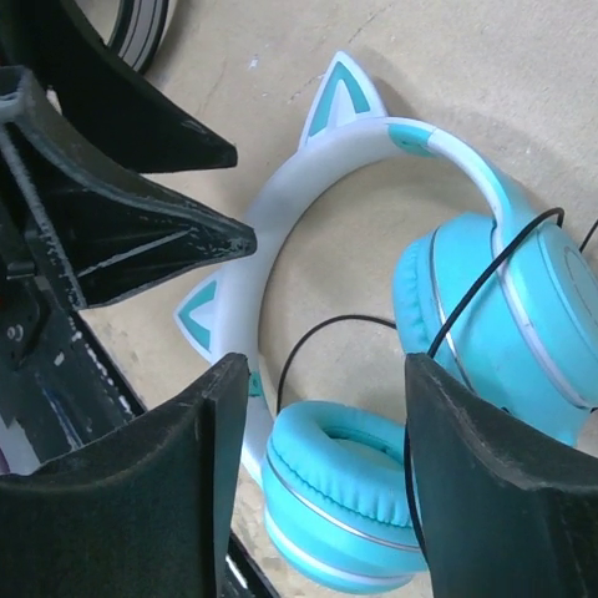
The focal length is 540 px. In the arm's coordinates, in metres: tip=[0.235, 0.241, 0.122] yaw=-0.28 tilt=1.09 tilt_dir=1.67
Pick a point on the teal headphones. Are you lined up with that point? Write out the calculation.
Teal headphones: pixel (532, 351)
Spot straight below the gripper: (473, 356)
Error right in the picture ~ 0.045 m
Error up in the picture ~ 0.003 m
Picture right, in the arm's axes = (cos(yaw), sin(yaw)) = (cos(-0.28), sin(-0.28)) = (0.961, -0.276)
Picture up, in the arm's axes = (-sin(yaw), cos(yaw)) = (0.276, 0.961)
Move = error right * picture right + error up * picture up = 0.045 * (0.961, -0.276) + 0.003 * (0.276, 0.961) = (0.044, -0.010) m
New position = tip + move = (0.235, 0.241) + (0.044, -0.010) = (0.279, 0.231) m
Length of the move = sqrt(0.044**2 + (-0.010)**2) = 0.045 m
Lined up (within 0.02 m)? 0.045 >= 0.02, so no
